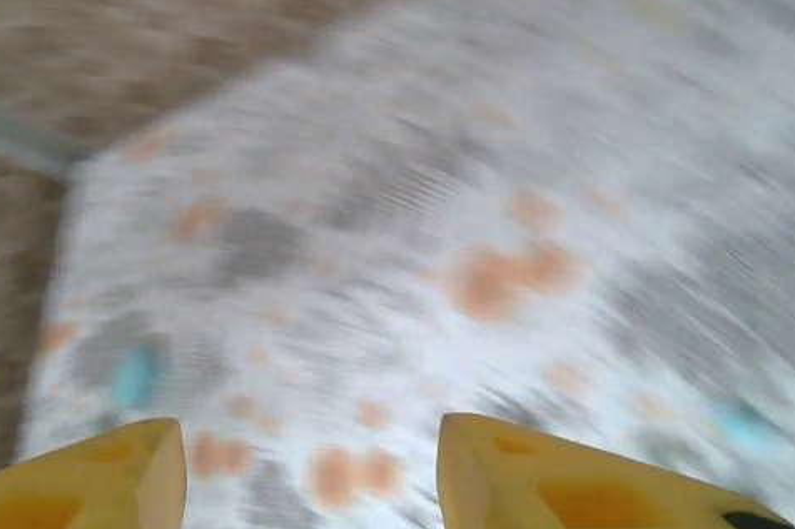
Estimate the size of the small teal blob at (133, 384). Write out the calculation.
True size: about 7.1 cm
Edge pixels: (124, 408), (151, 342)
Size in the image = sqrt((151 - 124)^2 + (408 - 342)^2) = 71 px
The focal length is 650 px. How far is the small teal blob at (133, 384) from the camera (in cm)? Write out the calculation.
Distance = focal length * true size / size in the image = 650 * 7.1 / 71 = 65.0 cm
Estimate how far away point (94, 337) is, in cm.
75.0
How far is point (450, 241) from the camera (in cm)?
45.4
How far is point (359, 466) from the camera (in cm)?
44.3
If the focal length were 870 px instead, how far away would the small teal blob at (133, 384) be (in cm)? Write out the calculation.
Distance = focal length * true size / size in the image = 870 * 7.1 / 71 = 87.0 cm
